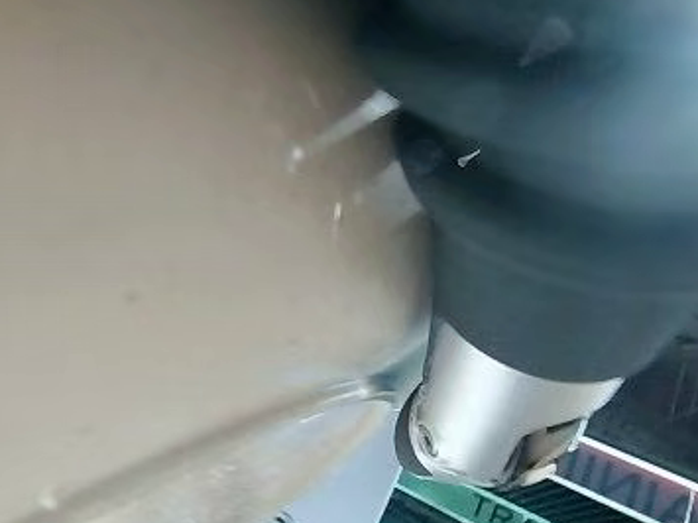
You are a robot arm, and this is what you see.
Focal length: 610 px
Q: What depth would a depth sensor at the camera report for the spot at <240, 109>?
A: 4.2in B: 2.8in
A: B
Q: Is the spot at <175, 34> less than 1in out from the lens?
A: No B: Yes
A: A
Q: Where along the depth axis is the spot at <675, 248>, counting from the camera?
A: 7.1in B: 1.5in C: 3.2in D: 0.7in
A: C
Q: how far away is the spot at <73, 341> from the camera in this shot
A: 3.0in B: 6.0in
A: A
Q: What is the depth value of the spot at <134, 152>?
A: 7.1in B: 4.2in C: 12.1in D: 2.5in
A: D
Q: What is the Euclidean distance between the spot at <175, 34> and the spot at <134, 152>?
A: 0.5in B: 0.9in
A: A
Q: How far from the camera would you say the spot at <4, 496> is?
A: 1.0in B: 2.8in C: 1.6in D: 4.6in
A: B
